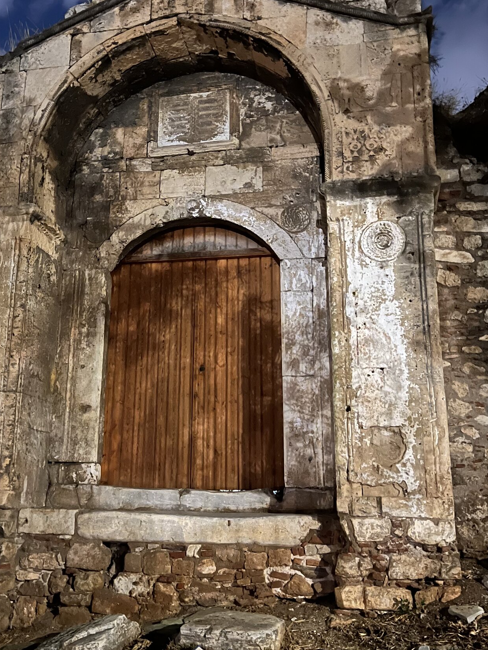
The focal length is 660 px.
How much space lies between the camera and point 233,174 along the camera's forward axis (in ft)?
18.5

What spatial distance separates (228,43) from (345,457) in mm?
3537

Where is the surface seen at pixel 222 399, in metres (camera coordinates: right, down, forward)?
(-0.18, 0.61, 5.50)

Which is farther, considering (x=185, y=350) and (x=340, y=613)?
(x=185, y=350)

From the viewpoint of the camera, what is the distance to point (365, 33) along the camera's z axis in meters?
5.10

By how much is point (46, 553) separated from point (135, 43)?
4177 mm

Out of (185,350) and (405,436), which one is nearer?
(405,436)

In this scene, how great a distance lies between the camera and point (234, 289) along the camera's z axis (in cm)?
566

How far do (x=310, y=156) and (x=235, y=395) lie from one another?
209 cm

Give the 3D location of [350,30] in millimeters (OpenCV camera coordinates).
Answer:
(829, -2294, 5123)

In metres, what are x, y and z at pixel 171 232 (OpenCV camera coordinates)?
(-0.66, -0.84, 5.90)

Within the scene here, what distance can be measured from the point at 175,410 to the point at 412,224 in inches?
95.4

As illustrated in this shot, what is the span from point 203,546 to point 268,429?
109 cm

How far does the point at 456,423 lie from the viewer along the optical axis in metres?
5.08

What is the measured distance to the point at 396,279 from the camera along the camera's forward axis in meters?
4.61

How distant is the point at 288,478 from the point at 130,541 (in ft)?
4.07

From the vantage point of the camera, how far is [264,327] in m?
5.55

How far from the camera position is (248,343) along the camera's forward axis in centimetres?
556

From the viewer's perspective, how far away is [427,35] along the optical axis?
5079 mm

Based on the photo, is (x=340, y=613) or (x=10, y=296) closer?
(x=340, y=613)

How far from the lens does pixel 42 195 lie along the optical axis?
5.51 meters
